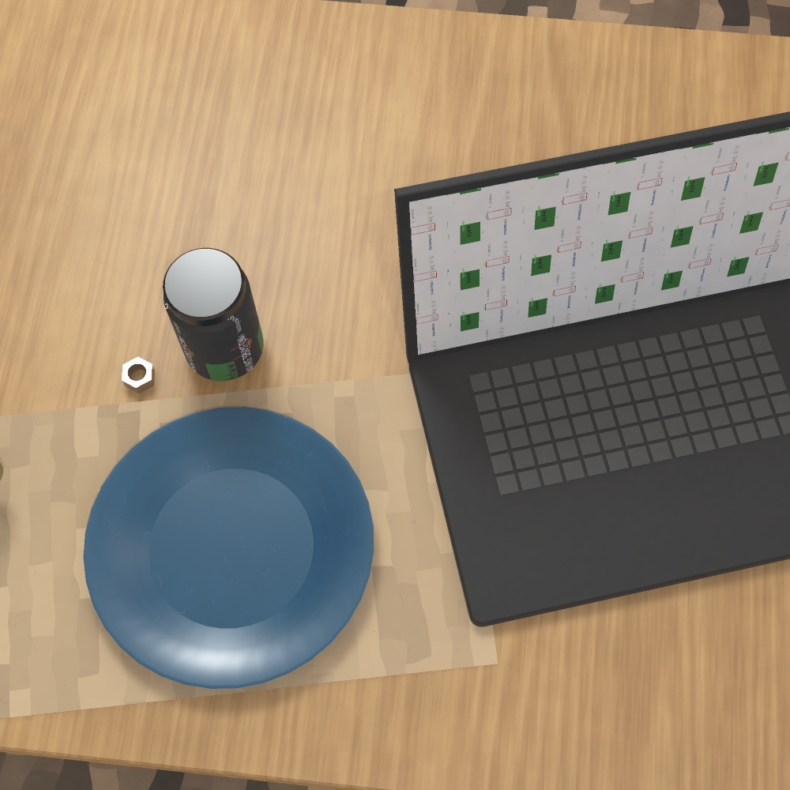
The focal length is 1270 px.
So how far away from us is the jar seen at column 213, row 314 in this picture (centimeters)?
99.8 cm

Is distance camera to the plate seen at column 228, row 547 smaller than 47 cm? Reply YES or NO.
NO

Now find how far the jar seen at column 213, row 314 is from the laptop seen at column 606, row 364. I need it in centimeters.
34.3 cm

